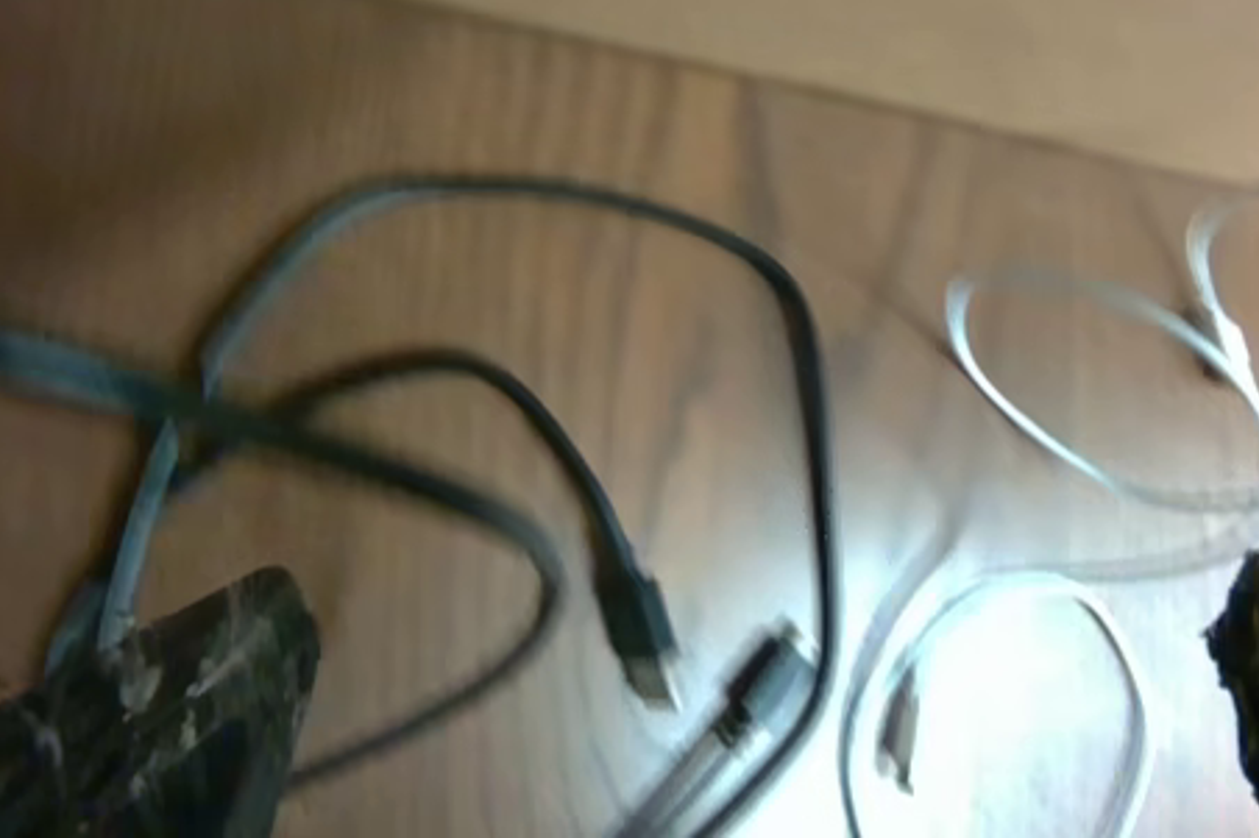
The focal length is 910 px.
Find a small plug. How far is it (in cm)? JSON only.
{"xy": [630, 602], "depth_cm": 23.1}
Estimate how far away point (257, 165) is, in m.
0.206
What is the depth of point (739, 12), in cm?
21.7
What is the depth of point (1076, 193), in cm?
30.3
